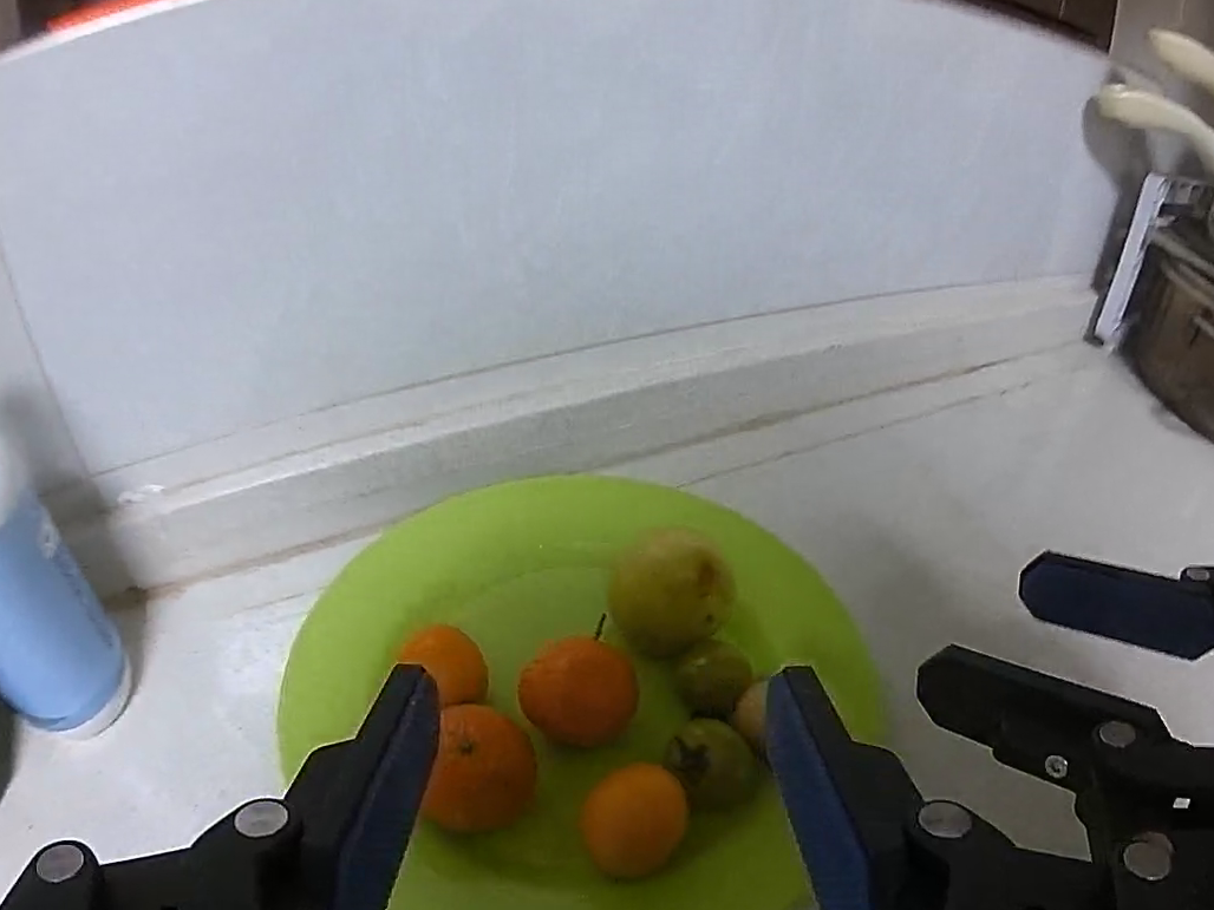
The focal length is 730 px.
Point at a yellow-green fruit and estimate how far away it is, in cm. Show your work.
Location: (672, 587)
Opposite edges: (617, 625), (721, 558)
Apparent span = sqrt((721 - 617)^2 + (625 - 558)^2) = 124 px
Actual span ≈ 4.6 cm
Distance = focal length * actual span / apparent span = 730 * 4.6 / 124 = 27.1 cm
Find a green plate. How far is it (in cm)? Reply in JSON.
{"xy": [515, 560], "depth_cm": 31.1}
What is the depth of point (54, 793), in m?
0.214
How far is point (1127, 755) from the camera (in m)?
0.089
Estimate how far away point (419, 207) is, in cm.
26.6
